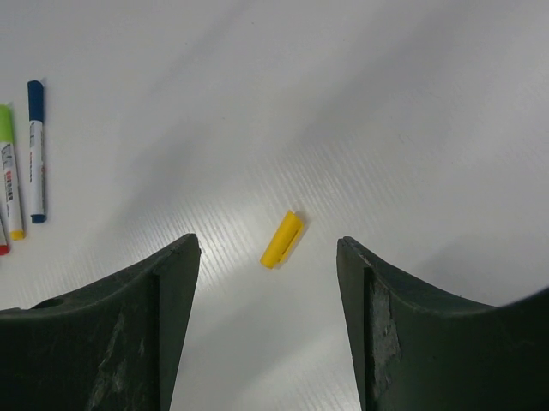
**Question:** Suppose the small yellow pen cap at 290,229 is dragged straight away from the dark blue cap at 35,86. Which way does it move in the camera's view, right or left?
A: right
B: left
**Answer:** A: right

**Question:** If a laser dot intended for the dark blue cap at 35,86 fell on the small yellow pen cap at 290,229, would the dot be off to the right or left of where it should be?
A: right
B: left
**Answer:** A: right

